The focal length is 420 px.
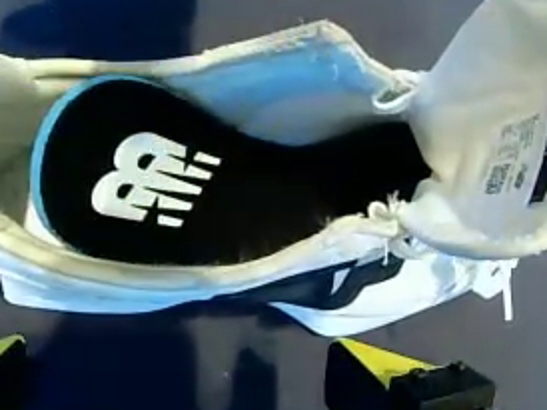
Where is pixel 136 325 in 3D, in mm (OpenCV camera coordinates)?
(-62, 57, 183)

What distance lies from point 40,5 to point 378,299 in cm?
24.7

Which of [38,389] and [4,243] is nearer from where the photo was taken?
[4,243]

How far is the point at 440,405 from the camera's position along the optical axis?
70mm

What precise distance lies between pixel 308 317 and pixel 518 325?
6.99 inches

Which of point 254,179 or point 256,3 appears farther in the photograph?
point 256,3

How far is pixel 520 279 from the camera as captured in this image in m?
0.27

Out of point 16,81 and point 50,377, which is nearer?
point 16,81

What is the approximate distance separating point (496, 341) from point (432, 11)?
0.834 feet

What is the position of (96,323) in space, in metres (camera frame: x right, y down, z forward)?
(-0.080, 0.056, 0.177)

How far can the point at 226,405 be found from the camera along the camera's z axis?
0.19 meters

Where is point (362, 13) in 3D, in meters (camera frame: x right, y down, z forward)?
(0.070, -0.136, 0.279)

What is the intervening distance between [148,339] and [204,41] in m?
0.17

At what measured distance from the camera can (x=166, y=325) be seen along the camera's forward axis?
188mm

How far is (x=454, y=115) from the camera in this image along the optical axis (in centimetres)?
11.9

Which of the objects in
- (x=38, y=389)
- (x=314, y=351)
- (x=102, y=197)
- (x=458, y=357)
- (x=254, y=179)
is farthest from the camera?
(x=458, y=357)

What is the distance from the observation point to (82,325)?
175mm

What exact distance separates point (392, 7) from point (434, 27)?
4.1cm

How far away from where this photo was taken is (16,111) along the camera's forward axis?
101 mm

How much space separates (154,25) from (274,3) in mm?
83

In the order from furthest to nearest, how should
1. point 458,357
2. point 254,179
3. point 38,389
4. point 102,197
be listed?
1. point 458,357
2. point 38,389
3. point 254,179
4. point 102,197

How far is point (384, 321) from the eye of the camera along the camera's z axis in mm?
208

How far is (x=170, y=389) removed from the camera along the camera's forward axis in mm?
181
